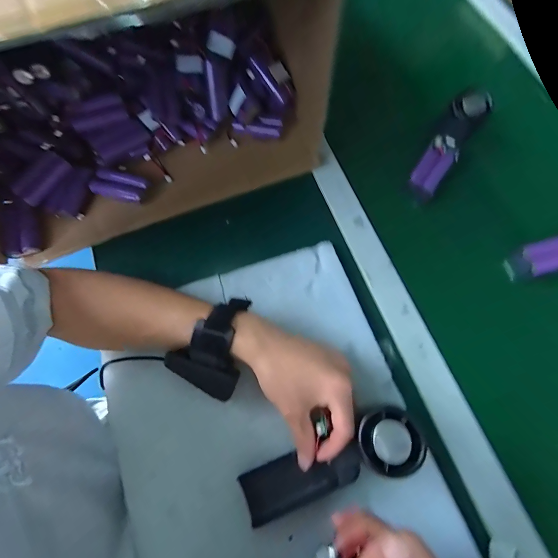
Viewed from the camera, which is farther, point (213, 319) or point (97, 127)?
point (97, 127)

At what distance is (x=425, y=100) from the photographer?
2.587 ft

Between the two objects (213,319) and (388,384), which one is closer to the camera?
(213,319)

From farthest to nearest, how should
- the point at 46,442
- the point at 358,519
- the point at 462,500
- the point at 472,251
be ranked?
the point at 472,251, the point at 462,500, the point at 46,442, the point at 358,519

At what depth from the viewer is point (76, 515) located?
0.232 m

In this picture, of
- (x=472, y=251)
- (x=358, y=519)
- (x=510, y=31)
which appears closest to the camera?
(x=358, y=519)

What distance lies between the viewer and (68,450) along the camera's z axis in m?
0.260

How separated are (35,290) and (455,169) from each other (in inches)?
38.09

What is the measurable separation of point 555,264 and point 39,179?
0.620m

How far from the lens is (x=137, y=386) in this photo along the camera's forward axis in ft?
1.057

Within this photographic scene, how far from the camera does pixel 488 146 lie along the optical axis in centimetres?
80.5

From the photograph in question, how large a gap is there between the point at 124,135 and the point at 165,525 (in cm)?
42.7

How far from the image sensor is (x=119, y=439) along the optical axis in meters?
0.306

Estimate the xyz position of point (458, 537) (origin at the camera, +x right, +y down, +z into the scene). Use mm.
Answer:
(171, 246, 294)

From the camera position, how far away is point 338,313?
35.1 centimetres

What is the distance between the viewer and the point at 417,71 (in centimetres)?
75.1

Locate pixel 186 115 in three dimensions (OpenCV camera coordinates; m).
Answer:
(-0.123, -0.219, 0.411)

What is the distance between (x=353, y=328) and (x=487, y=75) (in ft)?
2.472

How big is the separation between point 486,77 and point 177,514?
991mm

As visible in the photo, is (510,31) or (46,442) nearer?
(46,442)

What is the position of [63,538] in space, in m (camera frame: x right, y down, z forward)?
(-0.149, 0.179, 0.213)

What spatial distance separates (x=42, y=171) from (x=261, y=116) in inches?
10.91

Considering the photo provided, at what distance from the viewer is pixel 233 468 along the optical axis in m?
0.286
